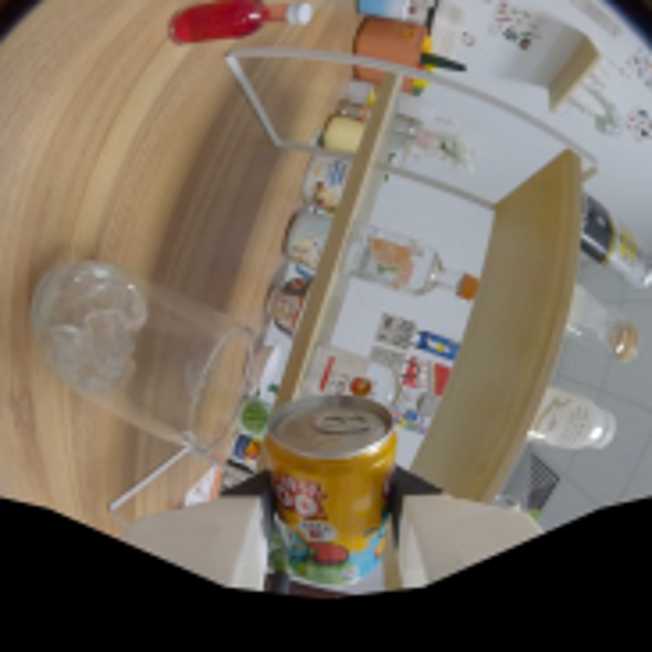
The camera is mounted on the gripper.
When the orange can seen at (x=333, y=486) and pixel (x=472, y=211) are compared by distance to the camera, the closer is the orange can seen at (x=333, y=486).
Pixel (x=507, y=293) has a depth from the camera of 27.2 centimetres.
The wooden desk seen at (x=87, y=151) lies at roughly 12.1 centimetres from the camera.
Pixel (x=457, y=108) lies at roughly 98.8 centimetres from the camera.
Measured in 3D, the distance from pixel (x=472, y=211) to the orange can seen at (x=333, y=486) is 223.3 centimetres.
